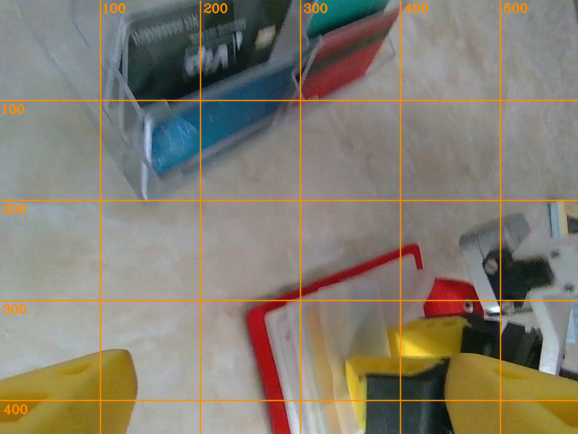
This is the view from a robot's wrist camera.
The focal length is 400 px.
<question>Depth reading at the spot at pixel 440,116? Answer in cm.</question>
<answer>The spot at pixel 440,116 sits about 35.6 cm away.</answer>
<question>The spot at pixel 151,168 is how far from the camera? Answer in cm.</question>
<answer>Its depth is about 16.9 cm.</answer>
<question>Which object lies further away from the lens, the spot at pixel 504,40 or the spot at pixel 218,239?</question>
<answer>Probably the spot at pixel 504,40.</answer>
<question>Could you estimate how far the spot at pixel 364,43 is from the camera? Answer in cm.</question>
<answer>Estimated at 24.5 cm.</answer>
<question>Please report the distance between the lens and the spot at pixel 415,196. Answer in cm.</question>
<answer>31.9 cm.</answer>
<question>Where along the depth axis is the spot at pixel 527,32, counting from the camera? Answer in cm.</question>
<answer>About 49.8 cm from the camera.</answer>
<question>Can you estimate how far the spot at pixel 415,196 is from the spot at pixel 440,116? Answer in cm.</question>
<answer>~9.0 cm</answer>
